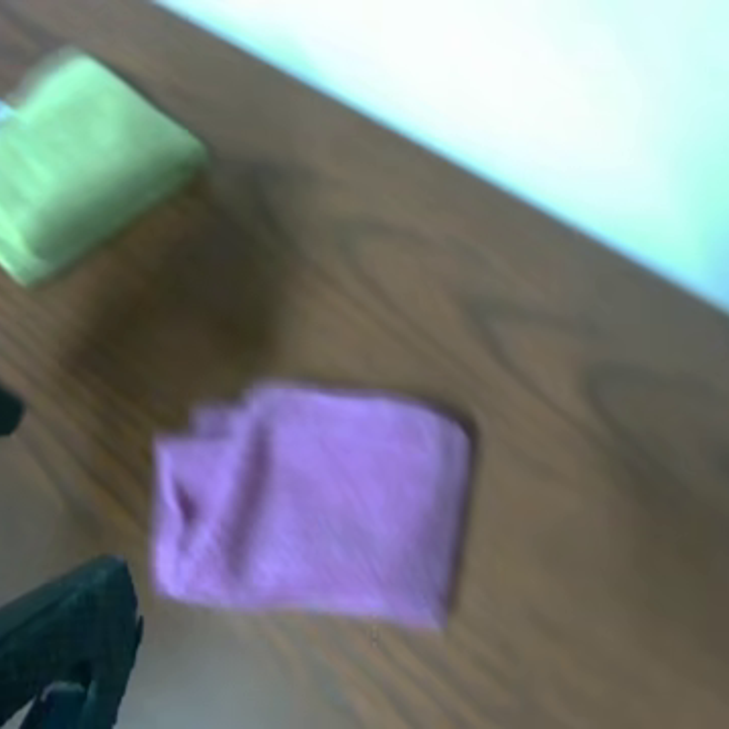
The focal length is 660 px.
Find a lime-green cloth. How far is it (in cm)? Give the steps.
Position in the image: (45, 179)
Opposite edges: (13, 109), (104, 237)
Apparent size = sqrt((104 - 13)**2 + (237 - 109)**2) = 157 px
True size ~ 11.0 cm
Distance from the camera = focal length * true size / apparent size = 660 * 11.0 / 157 = 46.2 cm
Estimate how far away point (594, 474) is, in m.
0.411
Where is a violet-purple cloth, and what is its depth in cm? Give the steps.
Position in the image: (310, 489)
Opposite edges: (158, 485), (460, 516)
Apparent size = sqrt((460 - 158)**2 + (516 - 485)**2) = 304 px
True size ~ 16.2 cm
Distance from the camera = focal length * true size / apparent size = 660 * 16.2 / 304 = 35.2 cm
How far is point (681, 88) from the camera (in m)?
0.387
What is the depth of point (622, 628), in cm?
37.3
